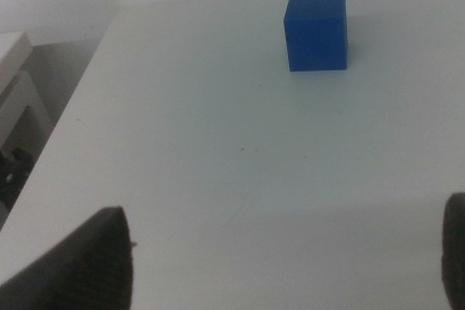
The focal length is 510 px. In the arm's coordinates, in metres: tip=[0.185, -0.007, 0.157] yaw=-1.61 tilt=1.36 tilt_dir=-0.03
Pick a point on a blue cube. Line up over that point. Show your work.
Blue cube: at (316, 31)
Spot straight below the gripper: below the picture
Gap right in the picture ~ 0.026 m
Gap up in the picture ~ 0.291 m
Picture right, in the arm's axes = (cos(yaw), sin(yaw)) = (cos(-1.61), sin(-1.61)) = (-0.039, -0.999)
Picture up, in the arm's axes = (-sin(yaw), cos(yaw)) = (0.999, -0.039)
Move = gap right * picture right + gap up * picture up = 0.026 * (-0.039, -0.999) + 0.291 * (0.999, -0.039) = (0.290, -0.037) m
Goal = tip + move = (0.185, -0.007) + (0.290, -0.037) = (0.475, -0.044) m
Length of the move = sqrt(0.290**2 + (-0.037)**2) = 0.292 m
Lined up already (within 0.02 m)? 0.292 >= 0.02, so no
